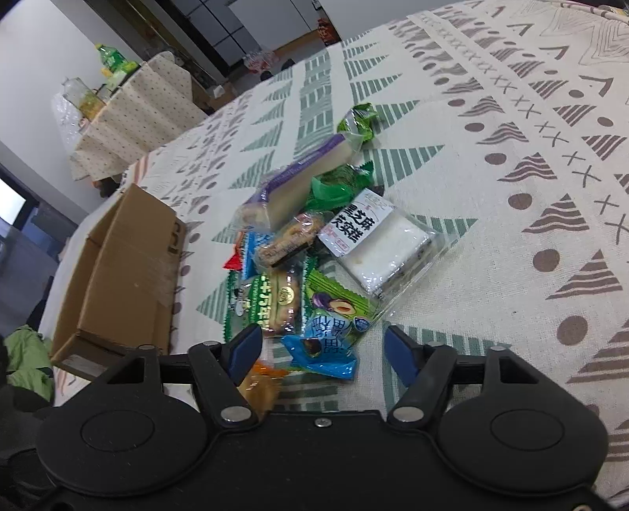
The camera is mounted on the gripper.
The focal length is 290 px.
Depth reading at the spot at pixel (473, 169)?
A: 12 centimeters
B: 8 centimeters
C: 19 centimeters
C
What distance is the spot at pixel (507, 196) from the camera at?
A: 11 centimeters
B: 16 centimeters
B
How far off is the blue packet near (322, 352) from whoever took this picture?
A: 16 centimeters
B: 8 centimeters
A
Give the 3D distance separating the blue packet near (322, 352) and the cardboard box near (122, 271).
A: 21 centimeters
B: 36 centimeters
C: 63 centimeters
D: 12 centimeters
A
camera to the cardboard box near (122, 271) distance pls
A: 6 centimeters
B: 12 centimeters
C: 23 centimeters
C
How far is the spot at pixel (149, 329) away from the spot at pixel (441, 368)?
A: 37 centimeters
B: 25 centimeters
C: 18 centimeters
B
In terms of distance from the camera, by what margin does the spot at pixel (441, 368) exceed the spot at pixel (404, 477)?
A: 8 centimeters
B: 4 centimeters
B
